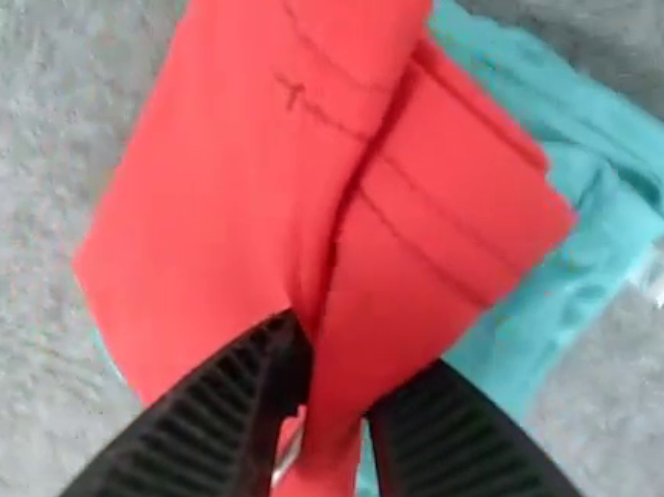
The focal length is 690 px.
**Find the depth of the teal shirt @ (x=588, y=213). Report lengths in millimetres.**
approx. 223 mm

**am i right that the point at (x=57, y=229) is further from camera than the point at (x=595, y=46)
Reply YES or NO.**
YES

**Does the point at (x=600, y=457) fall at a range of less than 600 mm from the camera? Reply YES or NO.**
YES

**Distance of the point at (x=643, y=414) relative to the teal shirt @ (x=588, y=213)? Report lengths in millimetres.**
approx. 85 mm

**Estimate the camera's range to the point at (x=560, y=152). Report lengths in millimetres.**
approx. 220 mm

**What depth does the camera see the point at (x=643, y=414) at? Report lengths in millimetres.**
approx. 254 mm

